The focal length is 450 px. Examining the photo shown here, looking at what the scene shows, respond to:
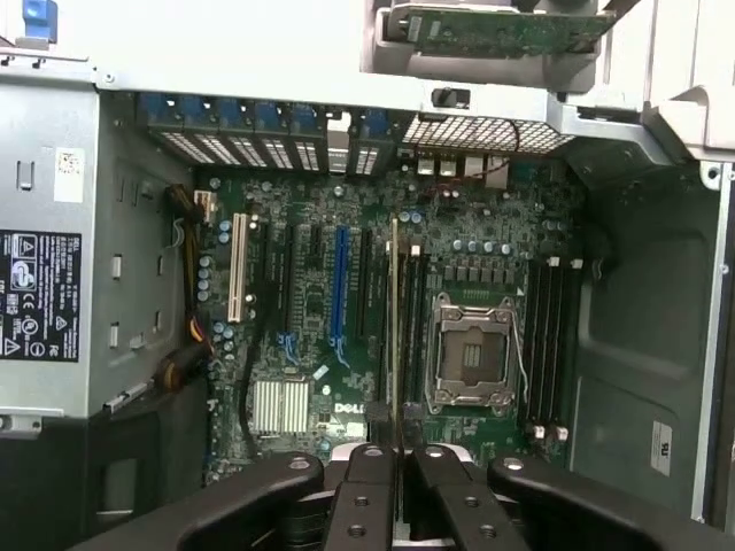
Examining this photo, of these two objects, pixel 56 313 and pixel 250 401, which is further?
pixel 250 401

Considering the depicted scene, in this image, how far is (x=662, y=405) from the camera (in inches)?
11.35

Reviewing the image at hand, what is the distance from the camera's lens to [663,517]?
0.264ft

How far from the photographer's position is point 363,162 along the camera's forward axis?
321 millimetres

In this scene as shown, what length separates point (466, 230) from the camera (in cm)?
38.1

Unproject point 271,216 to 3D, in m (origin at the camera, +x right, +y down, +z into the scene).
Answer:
(-0.077, -0.053, 0.370)

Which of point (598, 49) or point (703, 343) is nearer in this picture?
point (703, 343)

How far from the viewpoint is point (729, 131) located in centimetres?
23.6

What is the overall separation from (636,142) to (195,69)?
0.236 m

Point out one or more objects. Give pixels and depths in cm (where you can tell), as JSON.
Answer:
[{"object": "ram", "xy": [396, 346]}, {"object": "socket", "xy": [471, 357], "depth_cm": 38.2}]

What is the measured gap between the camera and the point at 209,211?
34.7cm

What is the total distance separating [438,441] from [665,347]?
0.188m

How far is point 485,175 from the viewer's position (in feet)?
1.152

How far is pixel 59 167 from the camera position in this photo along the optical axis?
0.219 metres

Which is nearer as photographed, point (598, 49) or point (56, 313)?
point (56, 313)

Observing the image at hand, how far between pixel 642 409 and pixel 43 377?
36.3 cm

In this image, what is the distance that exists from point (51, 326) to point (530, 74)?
402mm

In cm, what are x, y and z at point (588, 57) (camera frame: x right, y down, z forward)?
(17.8, -17.9, 35.9)
